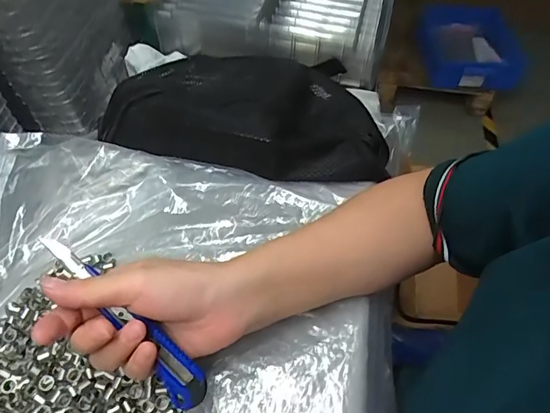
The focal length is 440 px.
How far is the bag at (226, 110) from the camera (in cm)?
44.7
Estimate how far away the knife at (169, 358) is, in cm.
28.7
